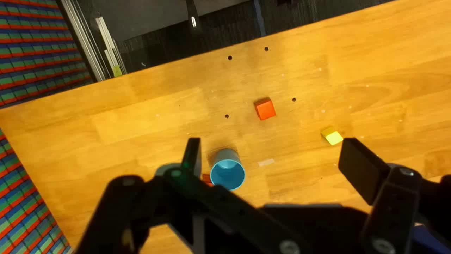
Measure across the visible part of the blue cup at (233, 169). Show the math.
True span ~ 8.1 cm
Edge pixels: (212, 166), (245, 172)
Apparent span = sqrt((245 - 212)**2 + (172 - 166)**2) = 34 px
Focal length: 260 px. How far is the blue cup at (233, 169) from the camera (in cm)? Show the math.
Depth = focal length * true span / apparent span = 260 * 8.1 / 34 = 61.9 cm
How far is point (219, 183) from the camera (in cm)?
61.5
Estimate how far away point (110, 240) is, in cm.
7.7
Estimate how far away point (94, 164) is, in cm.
64.5
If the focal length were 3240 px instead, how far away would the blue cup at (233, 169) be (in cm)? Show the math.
Depth = focal length * true span / apparent span = 3240 * 8.1 / 34 = 771.9 cm
